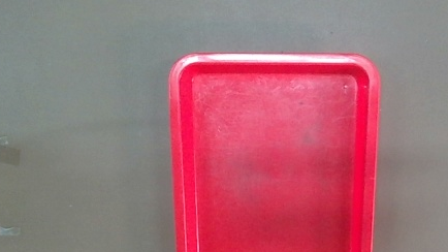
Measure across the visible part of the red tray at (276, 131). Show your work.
Real span ≈ 26.3 cm
Opposite edges: (173, 177), (374, 177)
Apparent span = 374 − 173 = 201 px
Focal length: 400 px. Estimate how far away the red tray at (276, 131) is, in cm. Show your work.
Depth = focal length × real span ÷ apparent span = 400 × 26.3 ÷ 201 = 52.3 cm
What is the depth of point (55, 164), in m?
0.556
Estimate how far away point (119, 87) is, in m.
0.534
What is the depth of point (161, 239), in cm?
57.4
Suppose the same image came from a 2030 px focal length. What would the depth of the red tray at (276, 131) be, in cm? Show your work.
Depth = focal length × real span ÷ apparent span = 2030 × 26.3 ÷ 201 = 265.6 cm
